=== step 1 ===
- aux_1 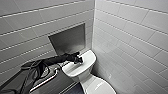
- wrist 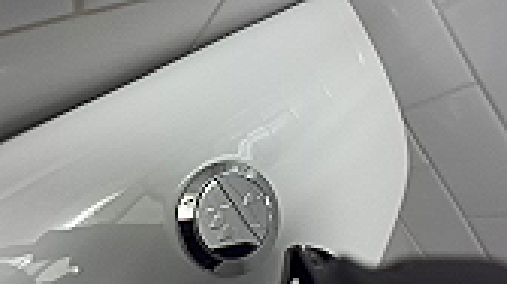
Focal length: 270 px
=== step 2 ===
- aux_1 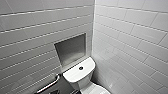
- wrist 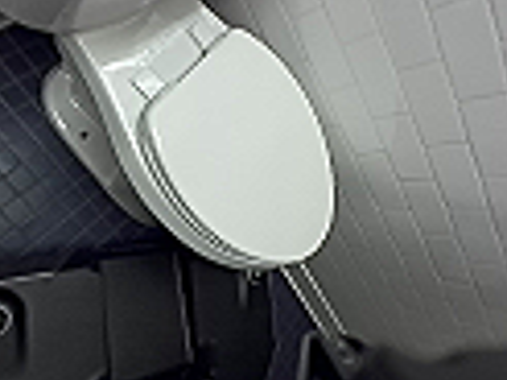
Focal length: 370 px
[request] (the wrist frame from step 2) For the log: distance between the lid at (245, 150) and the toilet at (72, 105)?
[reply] 515mm.
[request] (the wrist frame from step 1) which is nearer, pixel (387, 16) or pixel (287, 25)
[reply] Pixel (287, 25).
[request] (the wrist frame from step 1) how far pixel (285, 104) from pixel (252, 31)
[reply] 58mm.
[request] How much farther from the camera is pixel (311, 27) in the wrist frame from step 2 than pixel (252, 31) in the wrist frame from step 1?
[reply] 475mm.
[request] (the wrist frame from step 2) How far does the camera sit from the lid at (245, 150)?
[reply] 654mm.
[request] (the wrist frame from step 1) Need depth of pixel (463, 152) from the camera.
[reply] 288mm.
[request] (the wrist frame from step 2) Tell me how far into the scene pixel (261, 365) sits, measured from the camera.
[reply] 894mm.
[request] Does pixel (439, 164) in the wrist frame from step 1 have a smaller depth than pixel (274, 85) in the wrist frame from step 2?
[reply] Yes.
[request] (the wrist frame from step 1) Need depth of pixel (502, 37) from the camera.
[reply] 228mm.
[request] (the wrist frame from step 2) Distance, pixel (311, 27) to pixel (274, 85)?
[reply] 119mm.
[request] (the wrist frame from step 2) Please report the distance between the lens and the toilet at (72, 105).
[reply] 906mm.
